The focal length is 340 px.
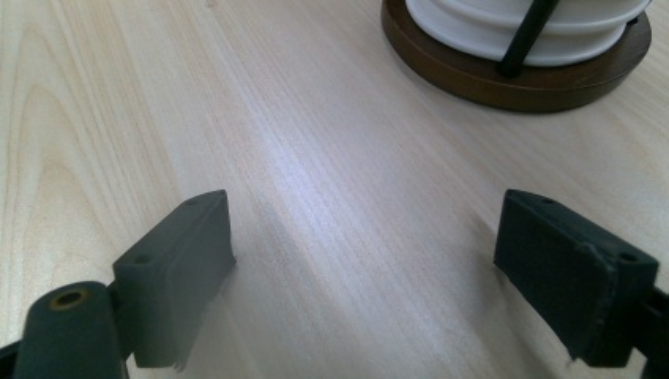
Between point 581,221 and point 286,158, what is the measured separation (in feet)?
0.281

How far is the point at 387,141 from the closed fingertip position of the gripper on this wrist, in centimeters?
3.0

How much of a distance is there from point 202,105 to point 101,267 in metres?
0.066

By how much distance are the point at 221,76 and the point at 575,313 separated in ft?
0.448

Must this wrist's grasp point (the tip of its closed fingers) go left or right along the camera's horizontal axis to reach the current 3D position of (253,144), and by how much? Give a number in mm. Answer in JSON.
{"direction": "left", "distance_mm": 38}

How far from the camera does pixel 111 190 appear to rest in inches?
4.50

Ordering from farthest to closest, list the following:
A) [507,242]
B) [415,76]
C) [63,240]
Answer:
[415,76]
[63,240]
[507,242]

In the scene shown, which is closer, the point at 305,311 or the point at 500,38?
the point at 305,311

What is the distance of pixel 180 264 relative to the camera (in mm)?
64

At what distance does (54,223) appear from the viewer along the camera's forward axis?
4.28 inches

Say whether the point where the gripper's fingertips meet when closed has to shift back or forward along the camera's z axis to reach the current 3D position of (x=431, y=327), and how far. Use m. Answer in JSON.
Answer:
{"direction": "back", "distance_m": 0.019}

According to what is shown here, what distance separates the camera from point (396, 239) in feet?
0.347

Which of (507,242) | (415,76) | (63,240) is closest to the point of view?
(507,242)

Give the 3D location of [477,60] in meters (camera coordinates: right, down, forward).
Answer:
(0.053, -0.048, 0.125)

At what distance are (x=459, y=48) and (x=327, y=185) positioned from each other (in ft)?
0.232

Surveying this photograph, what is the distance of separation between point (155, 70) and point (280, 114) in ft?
0.192

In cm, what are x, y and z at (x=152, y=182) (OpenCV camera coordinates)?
(-6.1, -0.3, 11.5)

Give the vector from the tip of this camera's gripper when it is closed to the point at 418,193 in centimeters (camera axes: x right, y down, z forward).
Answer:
(1.9, -0.7, 0.1)

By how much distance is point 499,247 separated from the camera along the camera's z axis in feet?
0.292

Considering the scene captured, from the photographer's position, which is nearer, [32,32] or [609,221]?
[609,221]

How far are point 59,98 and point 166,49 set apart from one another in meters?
0.045

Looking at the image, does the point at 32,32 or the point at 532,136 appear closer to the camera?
the point at 532,136

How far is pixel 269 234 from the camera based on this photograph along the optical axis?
4.20 inches

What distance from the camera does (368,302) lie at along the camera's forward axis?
0.097 m

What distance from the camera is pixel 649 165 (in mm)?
118

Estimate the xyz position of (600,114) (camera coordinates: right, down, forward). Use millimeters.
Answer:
(101, -29, 128)

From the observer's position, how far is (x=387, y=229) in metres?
0.107
